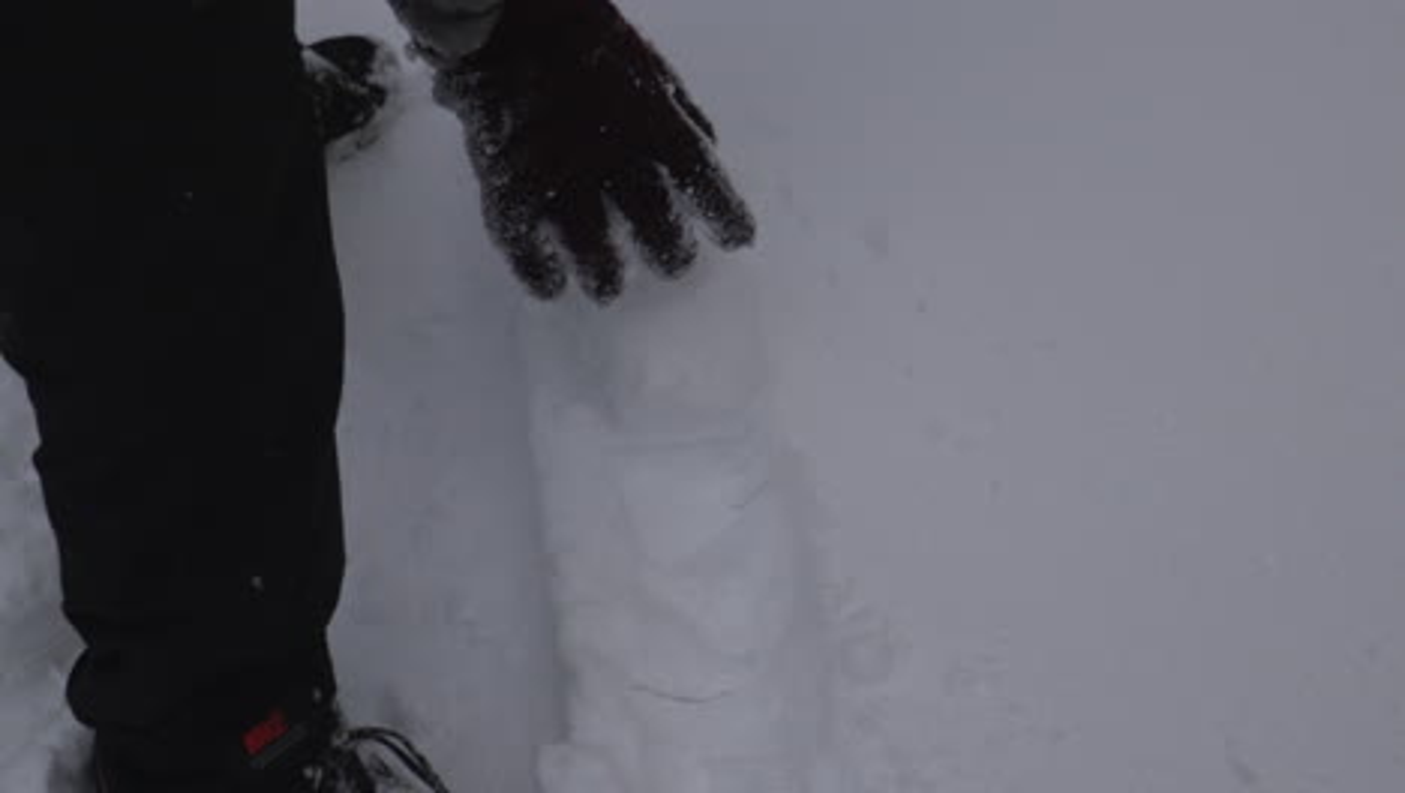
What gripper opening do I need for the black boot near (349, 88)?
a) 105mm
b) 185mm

a) 105mm

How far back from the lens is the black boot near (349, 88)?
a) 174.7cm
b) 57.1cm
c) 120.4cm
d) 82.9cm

a) 174.7cm

